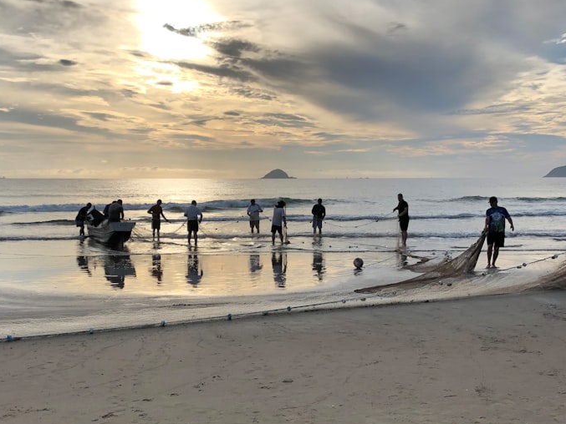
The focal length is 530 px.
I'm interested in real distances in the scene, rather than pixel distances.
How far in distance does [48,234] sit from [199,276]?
16.2 metres

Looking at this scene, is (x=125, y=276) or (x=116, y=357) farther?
(x=125, y=276)

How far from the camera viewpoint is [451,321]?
8023 mm

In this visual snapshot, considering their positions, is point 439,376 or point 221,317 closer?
point 439,376

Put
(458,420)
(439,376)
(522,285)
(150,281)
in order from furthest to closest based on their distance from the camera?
(150,281) → (522,285) → (439,376) → (458,420)

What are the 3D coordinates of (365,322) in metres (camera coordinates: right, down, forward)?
(1.26, 1.70, 8.01)

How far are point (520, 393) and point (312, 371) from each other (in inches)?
83.6

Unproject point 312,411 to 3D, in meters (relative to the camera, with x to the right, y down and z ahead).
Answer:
(0.26, 1.82, 4.71)

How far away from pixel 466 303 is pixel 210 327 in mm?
4601

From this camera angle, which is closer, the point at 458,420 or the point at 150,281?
the point at 458,420

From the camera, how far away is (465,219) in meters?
38.9

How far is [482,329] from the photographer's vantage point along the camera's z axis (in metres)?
7.60

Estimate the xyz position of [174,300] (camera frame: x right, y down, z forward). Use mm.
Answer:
(-2189, 1792, 10535)

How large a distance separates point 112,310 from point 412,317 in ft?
17.4

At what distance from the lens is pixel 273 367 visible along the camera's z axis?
19.6 ft

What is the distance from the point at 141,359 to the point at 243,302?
13.1 ft

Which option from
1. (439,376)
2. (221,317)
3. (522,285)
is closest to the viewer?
(439,376)

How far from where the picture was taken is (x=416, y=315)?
8.42m

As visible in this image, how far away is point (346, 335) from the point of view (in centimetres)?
728

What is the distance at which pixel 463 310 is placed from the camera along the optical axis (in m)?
8.80

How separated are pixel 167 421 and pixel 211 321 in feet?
11.8

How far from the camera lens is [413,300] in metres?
9.60

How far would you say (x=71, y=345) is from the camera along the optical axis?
22.4 ft
